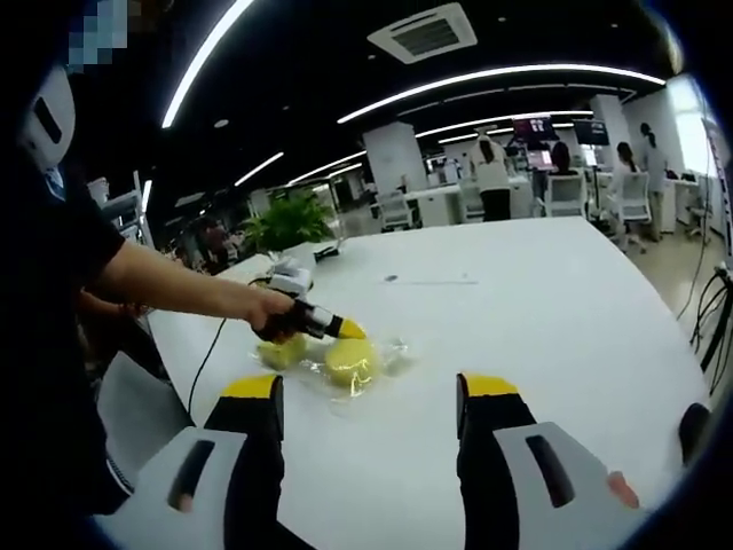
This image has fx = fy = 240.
Query: How far does the camera sit from pixel <250, 398>? In cm, please. Number only.
Result: 8
Query: Need depth of the wide white desk located at <550, 311> from the camera. In cm, please. Number only.
Result: 34
Query: Q: distance between pixel <238, 204> and pixel <475, 173>? In cm, please. Number only.
Result: 483
Query: Measure how far the wide white desk located at <550, 311> and the plant located at <286, 220> are from each other. In cm, please. Number only.
Result: 86
Query: For pixel <480, 190> and the plant located at <286, 220>, whose distance to the camera is larger?
Result: pixel <480, 190>
Query: how far away is pixel <219, 290> from the camera in this shot
In cm, please. Number only.
Result: 31
Query: in the picture how much farther away pixel <475, 173> is than pixel <564, 181>
In cm, please. Number only.
Result: 71
